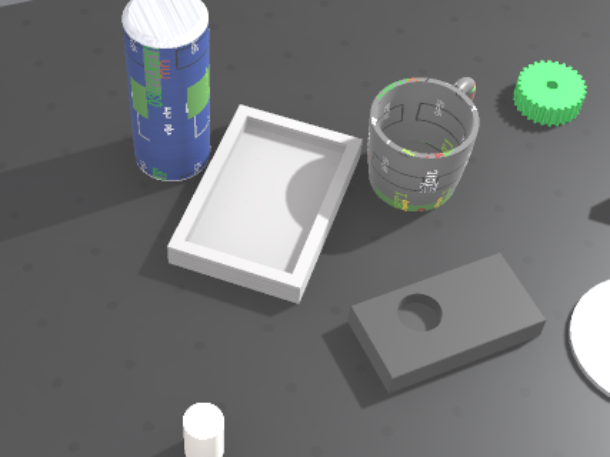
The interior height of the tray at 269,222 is 1.0cm.
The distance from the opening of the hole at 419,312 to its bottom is 1.0cm.
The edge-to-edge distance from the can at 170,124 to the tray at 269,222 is 0.6cm.
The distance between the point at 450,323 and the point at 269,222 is 14.1cm.
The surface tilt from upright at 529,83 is 88°.
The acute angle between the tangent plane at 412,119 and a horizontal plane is 84°.
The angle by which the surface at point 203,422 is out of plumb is 90°.
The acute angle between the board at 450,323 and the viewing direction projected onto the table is 61°.
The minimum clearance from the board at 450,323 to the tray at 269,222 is 3.4cm.
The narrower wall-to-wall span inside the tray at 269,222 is 7.4cm.
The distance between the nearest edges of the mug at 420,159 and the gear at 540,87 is 4.5cm.
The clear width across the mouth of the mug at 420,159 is 6.4cm.
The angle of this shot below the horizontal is 53°.
